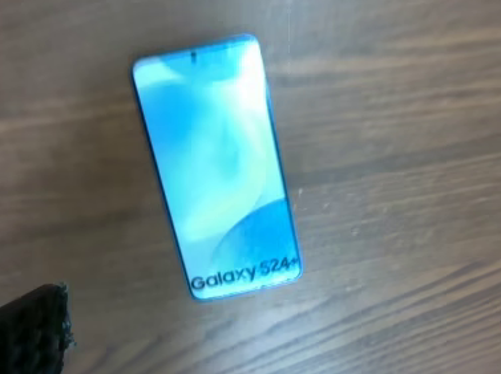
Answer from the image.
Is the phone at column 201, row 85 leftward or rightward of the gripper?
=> left
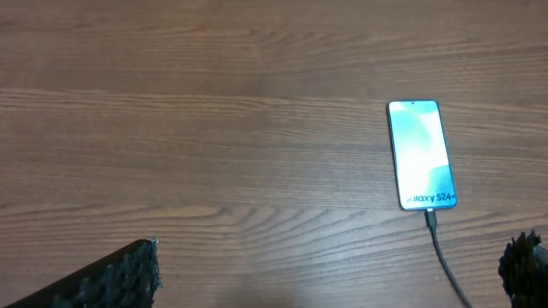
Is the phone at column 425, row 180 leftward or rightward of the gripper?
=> right
